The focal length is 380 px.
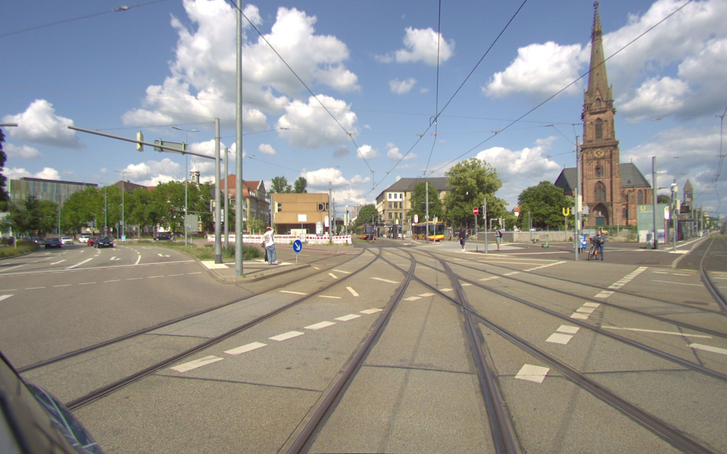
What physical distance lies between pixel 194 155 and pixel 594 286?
17.5 m

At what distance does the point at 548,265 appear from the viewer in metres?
17.5

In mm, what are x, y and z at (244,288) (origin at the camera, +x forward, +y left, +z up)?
(10677, 3218, -1723)

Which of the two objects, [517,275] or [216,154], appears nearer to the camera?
[517,275]

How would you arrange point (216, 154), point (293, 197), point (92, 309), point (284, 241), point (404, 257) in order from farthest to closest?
point (293, 197), point (284, 241), point (404, 257), point (216, 154), point (92, 309)

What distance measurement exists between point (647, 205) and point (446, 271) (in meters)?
38.9

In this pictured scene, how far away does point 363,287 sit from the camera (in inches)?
411

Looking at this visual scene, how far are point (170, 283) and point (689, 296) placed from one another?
14631 mm

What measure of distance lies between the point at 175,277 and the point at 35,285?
463cm

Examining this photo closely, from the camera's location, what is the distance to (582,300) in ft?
27.4

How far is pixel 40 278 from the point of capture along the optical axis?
15.8m

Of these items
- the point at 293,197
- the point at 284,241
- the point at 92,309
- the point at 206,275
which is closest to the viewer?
the point at 92,309

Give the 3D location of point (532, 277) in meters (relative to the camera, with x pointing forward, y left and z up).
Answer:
(12.65, -5.86, -1.68)

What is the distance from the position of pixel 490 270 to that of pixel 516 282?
4.19 metres

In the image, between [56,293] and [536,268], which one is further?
[536,268]

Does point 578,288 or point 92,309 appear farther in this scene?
point 578,288

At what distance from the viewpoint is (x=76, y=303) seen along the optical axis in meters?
9.22

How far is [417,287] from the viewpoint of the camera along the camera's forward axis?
10.5 m

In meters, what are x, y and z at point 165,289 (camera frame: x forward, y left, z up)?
(11.12, 5.66, -1.83)

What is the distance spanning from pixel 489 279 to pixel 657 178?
27.4 m

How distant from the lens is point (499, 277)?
12714 millimetres

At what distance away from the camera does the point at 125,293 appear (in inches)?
419

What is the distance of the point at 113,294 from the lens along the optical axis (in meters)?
10.4
